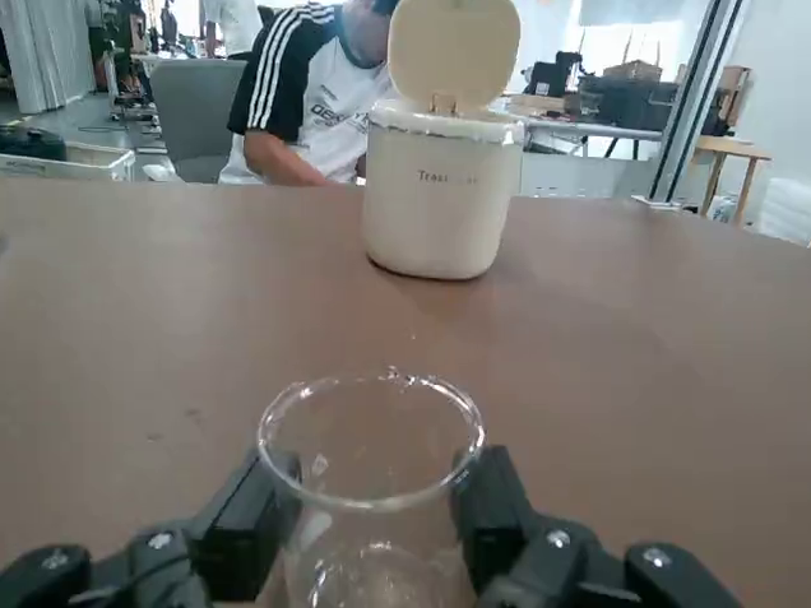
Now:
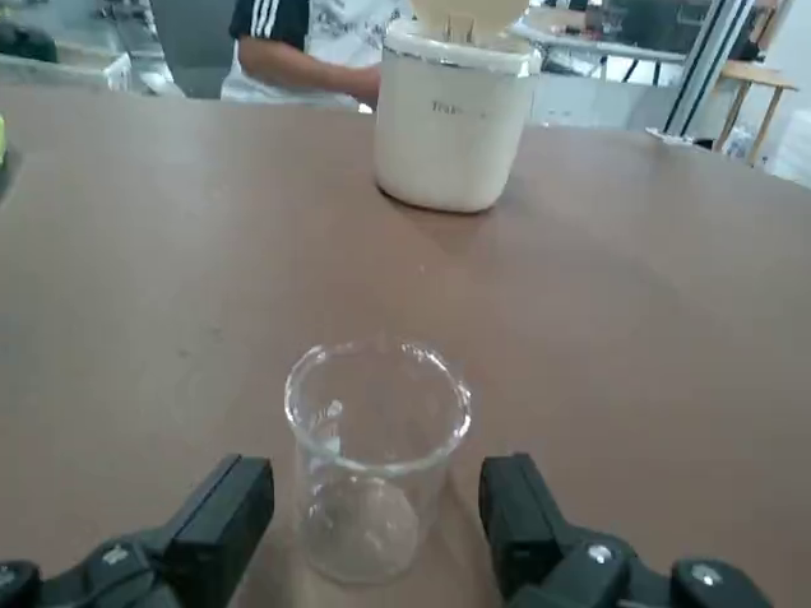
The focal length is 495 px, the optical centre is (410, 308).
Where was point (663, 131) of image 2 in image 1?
[649, 198]
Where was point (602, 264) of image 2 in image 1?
[603, 326]
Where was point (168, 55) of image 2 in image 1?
[171, 150]
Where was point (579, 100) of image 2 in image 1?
[565, 175]
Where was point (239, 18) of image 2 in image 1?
[236, 115]
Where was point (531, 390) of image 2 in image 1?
[538, 464]
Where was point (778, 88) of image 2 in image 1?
[752, 159]
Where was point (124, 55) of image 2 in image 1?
[129, 151]
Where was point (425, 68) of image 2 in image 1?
[411, 139]
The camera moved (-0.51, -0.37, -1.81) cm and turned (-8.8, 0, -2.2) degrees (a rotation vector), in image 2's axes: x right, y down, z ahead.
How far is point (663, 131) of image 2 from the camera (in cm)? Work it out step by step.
In image 1: (649, 198)
Lens distortion: small
Without the rotation = (649, 198) rotated by (8.8, 0, 2.2) degrees = (666, 125)
Disparity in y = 125 - 131 = -6 px, too small to triangulate
Estimated depth ~ 84.3 cm
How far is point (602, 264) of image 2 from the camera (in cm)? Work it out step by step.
In image 1: (603, 326)
Lens distortion: small
Without the rotation = (603, 326) rotated by (8.8, 0, 2.2) degrees = (605, 257)
Disparity in y = 257 - 264 = -7 px, too small to triangulate
Estimated depth ~ 40.9 cm
